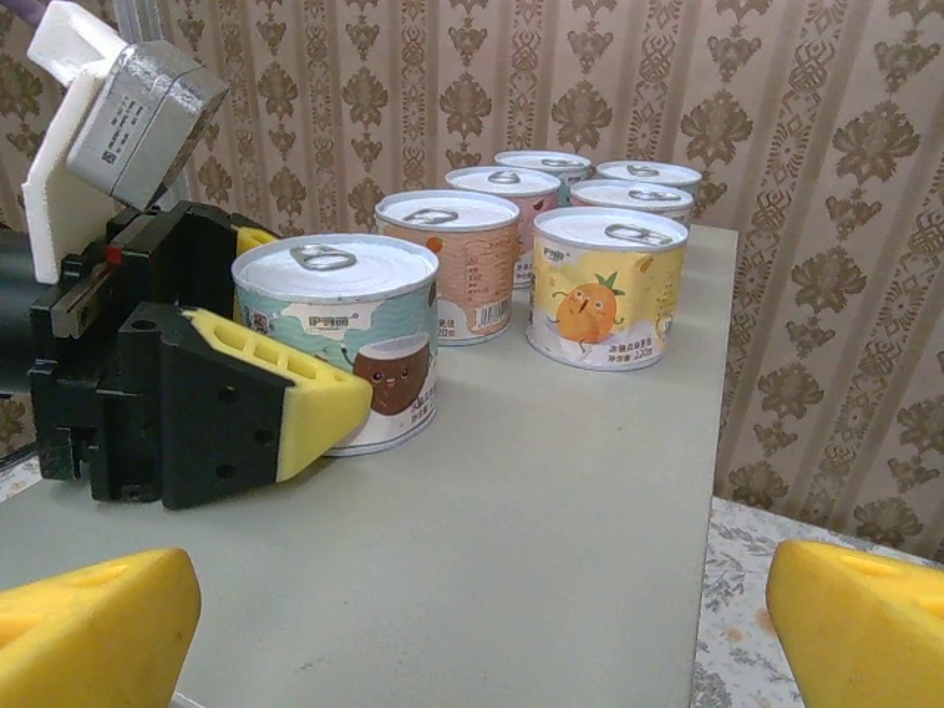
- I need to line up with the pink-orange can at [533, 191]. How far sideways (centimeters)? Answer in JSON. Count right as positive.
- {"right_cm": 4}
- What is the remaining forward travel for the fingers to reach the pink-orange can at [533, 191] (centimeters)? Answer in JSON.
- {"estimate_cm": 29}
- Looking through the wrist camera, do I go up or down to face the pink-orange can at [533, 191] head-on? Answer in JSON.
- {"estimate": "up"}
